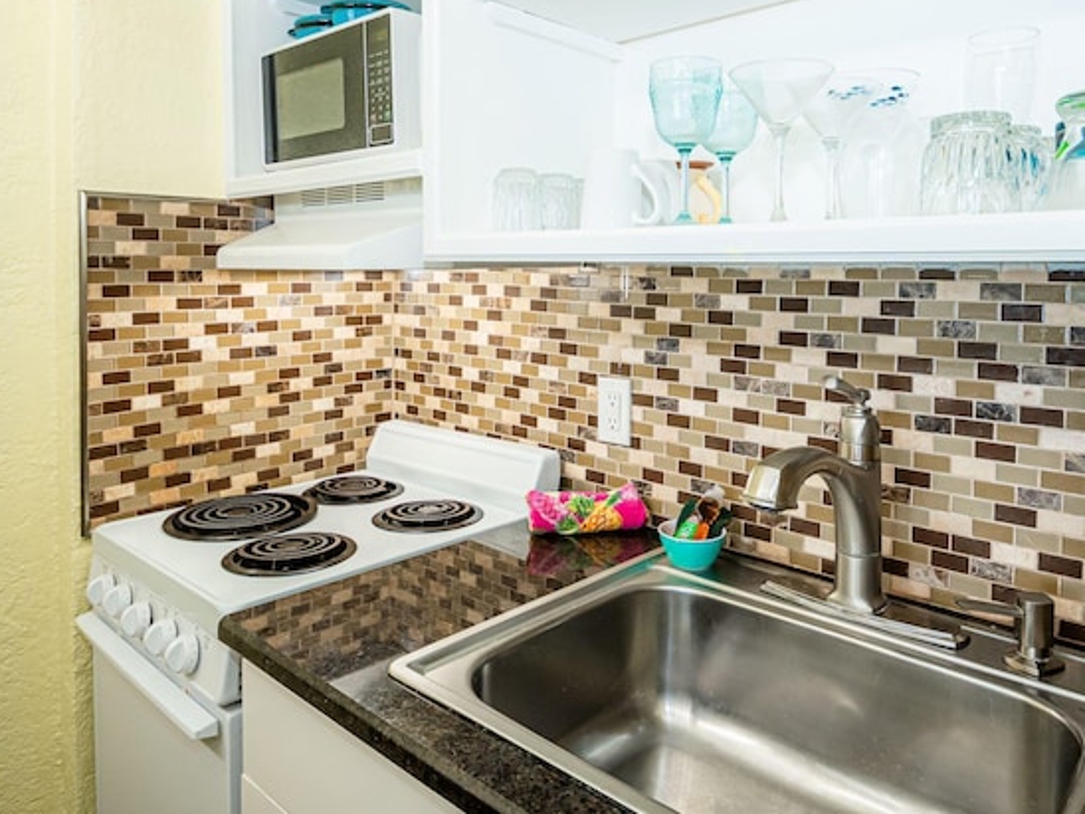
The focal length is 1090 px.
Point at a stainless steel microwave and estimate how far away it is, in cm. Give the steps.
Position in the image: (343, 92)
Endpoints: (266, 141), (418, 44)
Apparent span = √((418 - 266)² + (141 - 44)²) = 180 px
True span ≈ 31.5 cm
Depth = focal length × true span / apparent span = 1090 × 31.5 / 180 = 190.8 cm
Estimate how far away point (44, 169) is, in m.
2.028
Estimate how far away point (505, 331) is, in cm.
217.0
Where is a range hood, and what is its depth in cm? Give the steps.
Position in the image: (337, 230)
Endpoints: (218, 250), (422, 216)
Apparent span = √((422 - 218)² + (250 - 216)²) = 207 px
True span ≈ 37.7 cm
Depth = focal length × true span / apparent span = 1090 × 37.7 / 207 = 198.5 cm
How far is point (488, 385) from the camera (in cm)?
222.3
